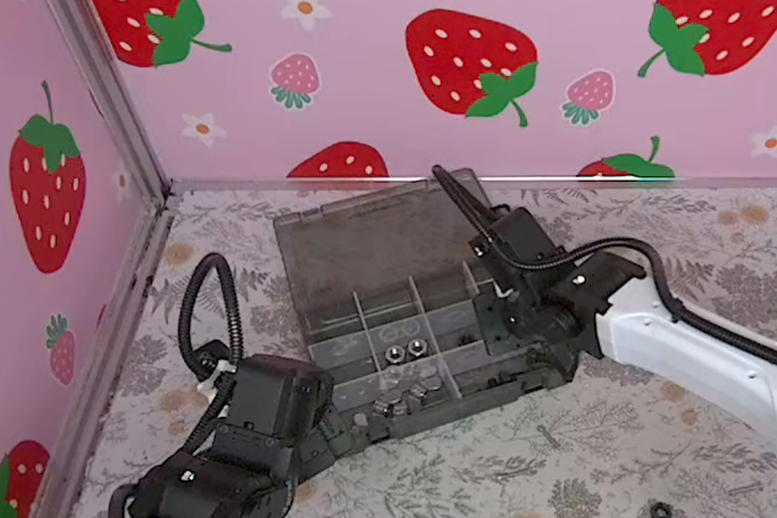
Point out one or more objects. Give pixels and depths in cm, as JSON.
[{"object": "silver wing nut", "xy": [392, 408], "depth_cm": 98.2}]
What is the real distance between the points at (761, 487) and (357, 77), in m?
0.736
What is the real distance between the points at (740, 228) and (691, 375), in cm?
61.4
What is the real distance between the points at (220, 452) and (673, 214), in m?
0.780
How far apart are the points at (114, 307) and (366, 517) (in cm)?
50.3
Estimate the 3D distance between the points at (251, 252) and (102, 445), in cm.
31.5
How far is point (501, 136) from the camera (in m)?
1.201
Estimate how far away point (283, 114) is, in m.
1.174
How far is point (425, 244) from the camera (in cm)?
116.6
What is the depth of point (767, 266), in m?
1.145
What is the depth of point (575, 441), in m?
0.972
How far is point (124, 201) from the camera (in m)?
1.200
